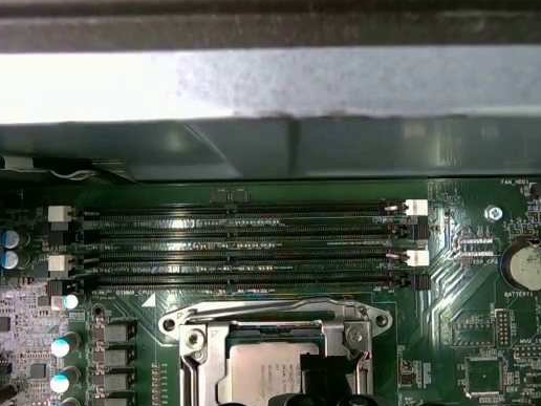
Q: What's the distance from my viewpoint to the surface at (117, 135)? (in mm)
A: around 118 mm
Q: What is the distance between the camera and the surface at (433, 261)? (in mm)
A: around 183 mm
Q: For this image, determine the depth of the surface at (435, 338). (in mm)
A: around 181 mm
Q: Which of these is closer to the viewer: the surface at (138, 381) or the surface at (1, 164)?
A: the surface at (1, 164)
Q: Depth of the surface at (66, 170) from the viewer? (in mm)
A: around 166 mm
